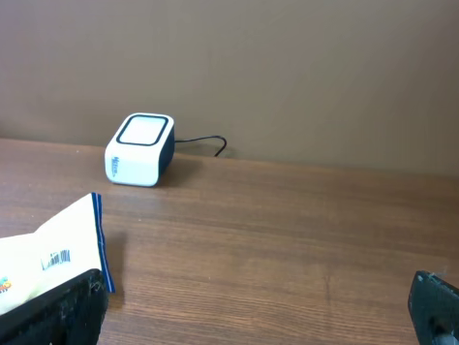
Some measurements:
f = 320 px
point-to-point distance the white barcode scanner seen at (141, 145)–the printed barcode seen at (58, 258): 23.7 centimetres.
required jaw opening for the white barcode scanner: 10.7 centimetres.
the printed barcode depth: 30.1 centimetres.
